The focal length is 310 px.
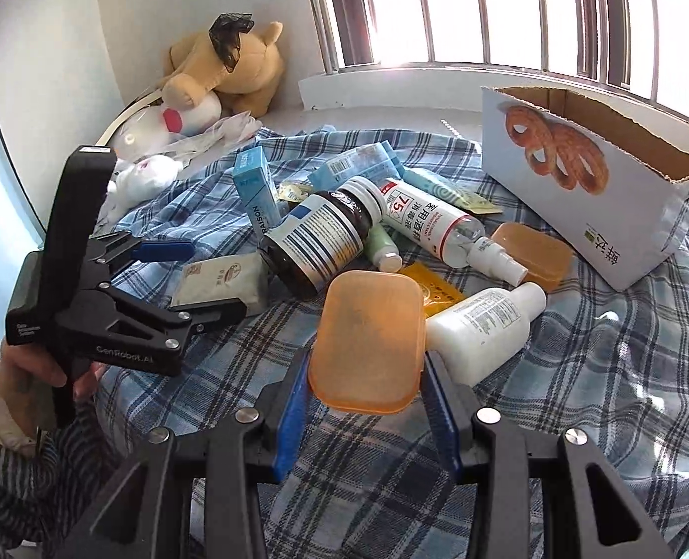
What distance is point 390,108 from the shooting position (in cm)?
56.9

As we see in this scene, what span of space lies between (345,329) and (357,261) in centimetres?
11.6

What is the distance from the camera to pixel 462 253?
18.9cm

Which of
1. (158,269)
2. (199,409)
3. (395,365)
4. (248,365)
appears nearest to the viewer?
(395,365)

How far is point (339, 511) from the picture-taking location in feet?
0.332

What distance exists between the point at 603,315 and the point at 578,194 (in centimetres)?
8.9

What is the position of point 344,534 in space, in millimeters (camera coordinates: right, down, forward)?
(-2, 108, 96)

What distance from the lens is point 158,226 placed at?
1.066 ft

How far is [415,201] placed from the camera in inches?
8.40

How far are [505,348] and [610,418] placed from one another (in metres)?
0.074

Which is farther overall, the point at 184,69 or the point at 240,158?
the point at 184,69

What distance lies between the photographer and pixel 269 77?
675 mm

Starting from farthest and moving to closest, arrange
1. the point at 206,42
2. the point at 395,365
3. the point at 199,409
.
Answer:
the point at 206,42, the point at 199,409, the point at 395,365

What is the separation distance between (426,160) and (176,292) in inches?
12.09

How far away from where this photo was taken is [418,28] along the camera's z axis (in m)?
0.465

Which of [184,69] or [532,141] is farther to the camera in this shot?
[184,69]

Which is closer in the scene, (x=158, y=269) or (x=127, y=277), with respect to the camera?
(x=127, y=277)

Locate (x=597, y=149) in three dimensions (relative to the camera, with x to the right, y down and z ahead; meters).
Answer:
(0.161, -0.085, 0.134)

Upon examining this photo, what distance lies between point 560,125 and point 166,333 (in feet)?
0.941

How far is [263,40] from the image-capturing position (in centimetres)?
58.9

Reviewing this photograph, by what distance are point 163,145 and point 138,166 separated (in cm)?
24.5

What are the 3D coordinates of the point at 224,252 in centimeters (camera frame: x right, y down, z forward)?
(-11.0, -2.5, 26.7)

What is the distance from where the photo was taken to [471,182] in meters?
0.289
